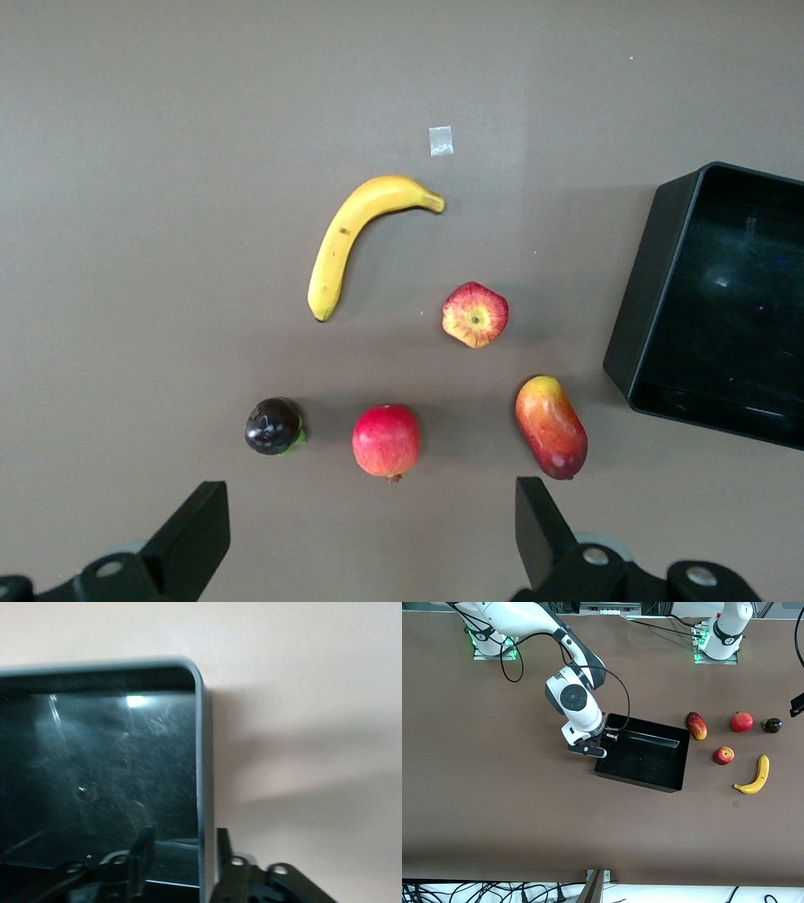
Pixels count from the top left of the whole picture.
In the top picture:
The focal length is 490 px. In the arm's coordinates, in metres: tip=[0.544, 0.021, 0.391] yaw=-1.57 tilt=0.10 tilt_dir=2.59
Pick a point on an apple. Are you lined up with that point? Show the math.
Apple: pixel (476, 315)
Going straight down, the gripper lands at: (414, 301)
Error right in the picture ≈ 0.065 m
Error up in the picture ≈ -0.004 m
Picture right, in the arm's axes = (cos(yaw), sin(yaw)) = (cos(-1.57), sin(-1.57)) = (0.001, -1.000)
Picture up, in the arm's axes = (-sin(yaw), cos(yaw)) = (1.000, 0.001)
Move = error right × picture right + error up × picture up = 0.065 × (0.001, -1.000) + (-0.004) × (1.000, 0.001) = (-0.004, -0.065) m
Goal = tip + move = (0.544, 0.021) + (-0.004, -0.065) = (0.540, -0.044) m
Length of the move = √((-0.004)² + (-0.065)²) = 0.065 m
Lined up (within 0.02 m)? 0.065 ≥ 0.02, so no
